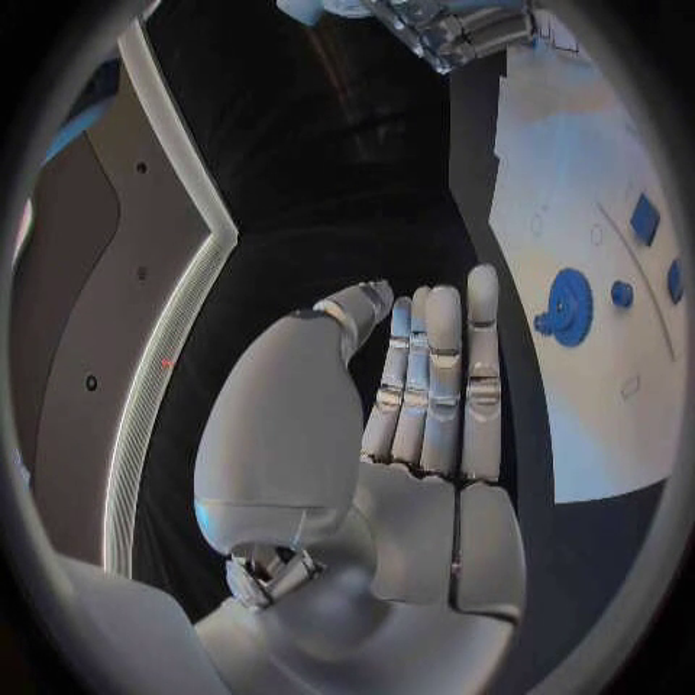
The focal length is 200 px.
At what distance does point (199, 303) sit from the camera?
3.656 feet

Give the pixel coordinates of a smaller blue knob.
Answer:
(621, 294)
